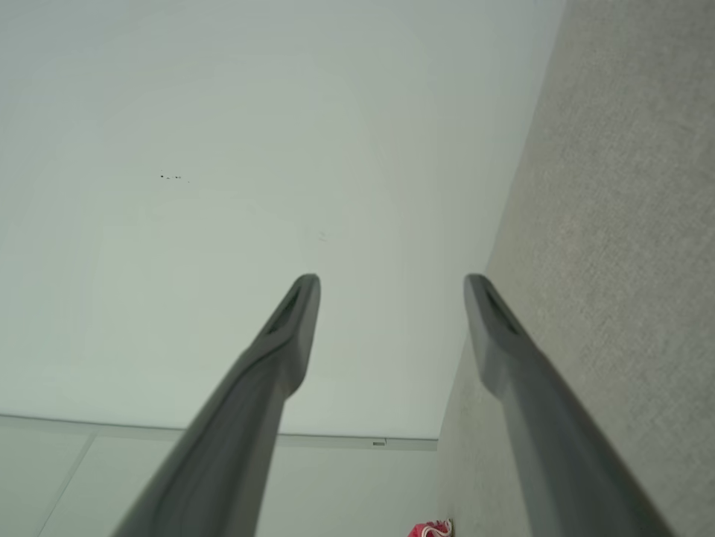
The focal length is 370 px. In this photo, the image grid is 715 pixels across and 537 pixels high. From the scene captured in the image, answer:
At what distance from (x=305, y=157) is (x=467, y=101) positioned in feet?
0.848

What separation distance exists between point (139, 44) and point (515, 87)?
1.731ft

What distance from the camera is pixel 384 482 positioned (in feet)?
3.119

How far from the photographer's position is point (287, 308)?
9.6 centimetres

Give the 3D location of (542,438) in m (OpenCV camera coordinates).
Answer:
(0.032, 0.030, 0.061)

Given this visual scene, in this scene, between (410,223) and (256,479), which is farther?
(410,223)

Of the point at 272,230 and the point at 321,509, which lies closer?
the point at 272,230

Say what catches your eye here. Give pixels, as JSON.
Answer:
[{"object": "garment", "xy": [430, 529]}]

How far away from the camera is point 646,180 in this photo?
173 millimetres

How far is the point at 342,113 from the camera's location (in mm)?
538

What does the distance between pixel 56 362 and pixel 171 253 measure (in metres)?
0.544

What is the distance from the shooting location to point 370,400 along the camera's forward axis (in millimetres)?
939

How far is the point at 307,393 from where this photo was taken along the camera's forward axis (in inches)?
37.00

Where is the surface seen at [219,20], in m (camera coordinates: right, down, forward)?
(-0.184, -0.330, 0.487)

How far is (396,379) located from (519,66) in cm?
69.1

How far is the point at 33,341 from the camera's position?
0.921 m

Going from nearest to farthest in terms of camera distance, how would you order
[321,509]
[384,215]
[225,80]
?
[225,80] → [384,215] → [321,509]

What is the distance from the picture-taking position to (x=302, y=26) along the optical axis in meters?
0.479
